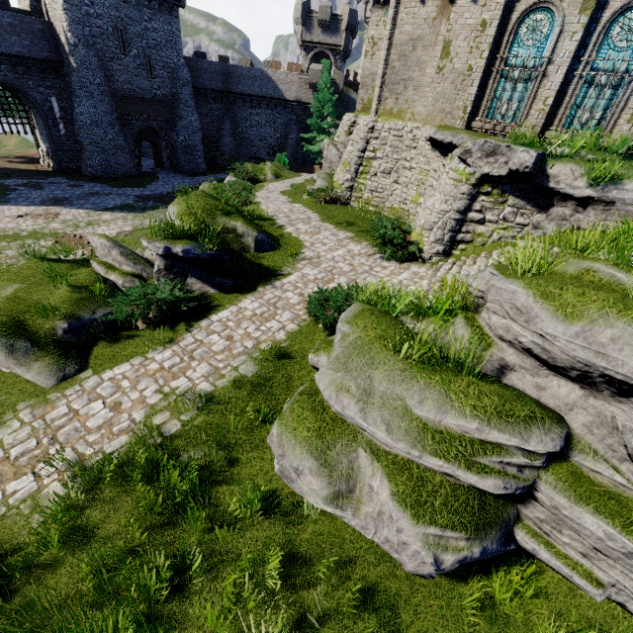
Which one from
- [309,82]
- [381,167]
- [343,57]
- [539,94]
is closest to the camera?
[539,94]

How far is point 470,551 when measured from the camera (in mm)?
3766

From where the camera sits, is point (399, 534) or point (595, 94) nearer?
point (399, 534)

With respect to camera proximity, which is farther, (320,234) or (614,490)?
(320,234)

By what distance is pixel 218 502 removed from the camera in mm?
5262

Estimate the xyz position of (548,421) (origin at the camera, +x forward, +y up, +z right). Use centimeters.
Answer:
(391, -130, 287)

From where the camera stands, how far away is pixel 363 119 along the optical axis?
17109 mm

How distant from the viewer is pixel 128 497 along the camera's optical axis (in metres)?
5.02

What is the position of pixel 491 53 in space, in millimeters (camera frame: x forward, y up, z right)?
(13250, 10993, 7308)

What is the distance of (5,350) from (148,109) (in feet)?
109

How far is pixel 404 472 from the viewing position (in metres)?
4.14

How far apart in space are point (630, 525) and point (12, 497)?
8318 millimetres

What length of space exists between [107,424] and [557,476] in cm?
720

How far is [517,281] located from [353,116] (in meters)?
20.1

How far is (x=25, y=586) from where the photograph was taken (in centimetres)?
409

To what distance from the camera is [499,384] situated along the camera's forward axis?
4.29 metres

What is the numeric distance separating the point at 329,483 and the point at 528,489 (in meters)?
2.61

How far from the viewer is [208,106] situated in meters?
37.2

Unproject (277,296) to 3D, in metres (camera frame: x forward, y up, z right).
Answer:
(9.66, 0.62, -1.19)

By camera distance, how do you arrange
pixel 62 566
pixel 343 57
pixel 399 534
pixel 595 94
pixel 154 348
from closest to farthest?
pixel 399 534, pixel 62 566, pixel 154 348, pixel 595 94, pixel 343 57

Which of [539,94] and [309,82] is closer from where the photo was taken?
[539,94]

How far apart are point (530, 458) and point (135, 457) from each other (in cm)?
602

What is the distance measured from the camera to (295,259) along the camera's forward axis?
38.2ft
